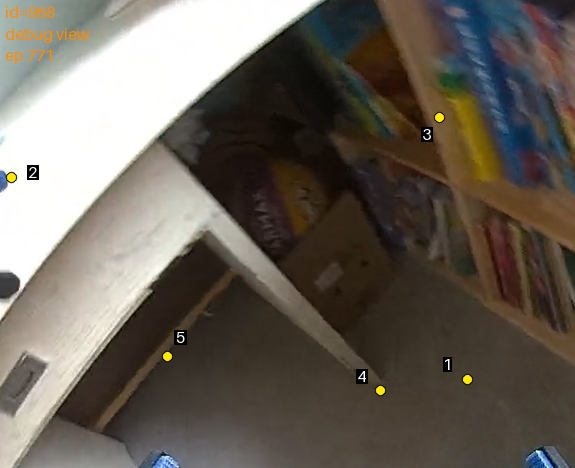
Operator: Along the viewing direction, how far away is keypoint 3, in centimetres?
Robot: 56.8 cm.
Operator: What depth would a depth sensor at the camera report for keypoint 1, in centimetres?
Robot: 83.2 cm.
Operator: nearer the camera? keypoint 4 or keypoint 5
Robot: Keypoint 4.
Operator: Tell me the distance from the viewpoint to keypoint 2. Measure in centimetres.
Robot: 45.4 cm.
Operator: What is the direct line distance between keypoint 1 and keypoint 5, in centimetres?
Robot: 75.8 cm.
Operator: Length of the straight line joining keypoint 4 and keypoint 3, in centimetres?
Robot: 56.2 cm.
